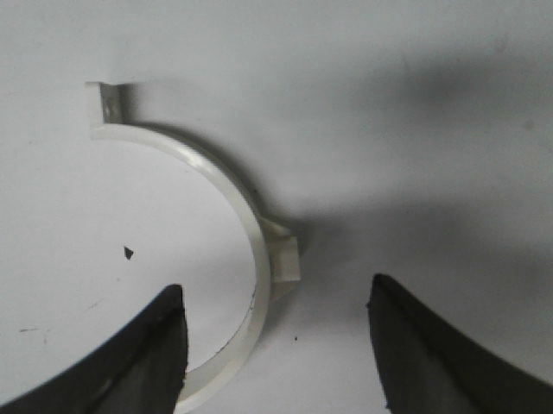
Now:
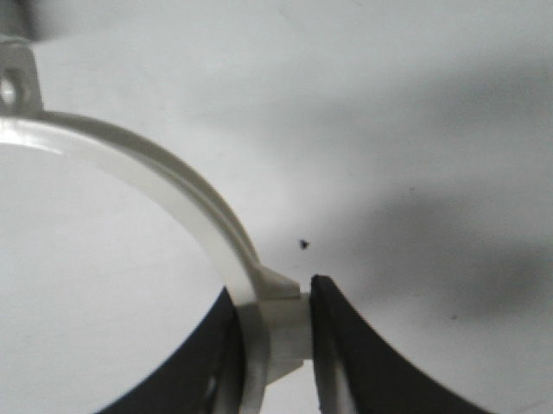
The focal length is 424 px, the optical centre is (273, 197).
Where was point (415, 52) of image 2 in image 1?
[252, 33]
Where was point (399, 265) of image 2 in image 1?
[240, 275]
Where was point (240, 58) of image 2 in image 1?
[48, 29]
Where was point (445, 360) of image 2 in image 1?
[291, 380]
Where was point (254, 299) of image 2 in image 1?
moved
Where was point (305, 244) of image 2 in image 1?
[133, 251]
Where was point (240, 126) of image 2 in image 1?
[51, 111]
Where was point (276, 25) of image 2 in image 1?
out of view
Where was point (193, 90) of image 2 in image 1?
out of view
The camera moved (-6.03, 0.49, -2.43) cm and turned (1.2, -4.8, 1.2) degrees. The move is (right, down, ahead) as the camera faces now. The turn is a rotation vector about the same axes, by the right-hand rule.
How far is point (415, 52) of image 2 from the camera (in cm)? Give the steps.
In image 1: (252, 33)
Lens distortion: small
With the camera's turn undone = (252, 33) rotated by (-1.2, 4.8, -1.2) degrees = (284, 43)
Disparity in x = 284 - 415 = -131 px
Pixels from centre = 284 - 273 = 11 px
Depth = (focal length × move right - pixels from centre × move ahead) / disparity = (424 × (-6.03) - 11 × (-2.43)) / (-131) = (-2556.72 - (-26.73)) / (-131) = -2529.99 / (-131) = 19.3 cm
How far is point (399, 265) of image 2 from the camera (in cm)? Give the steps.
In image 1: (240, 275)
Lens distortion: small
With the camera's turn undone = (240, 275) rotated by (-1.2, 4.8, -1.2) degrees = (277, 284)
Disparity in x = 277 - 399 = -122 px
Pixels from centre = 277 - 273 = 4 px
Depth = (focal length × move right - pixels from centre × move ahead) / disparity = (424 × (-6.03) - 4 × (-2.43)) / (-122) = (-2556.72 - (-9.72)) / (-122) = -2547 / (-122) = 20.9 cm
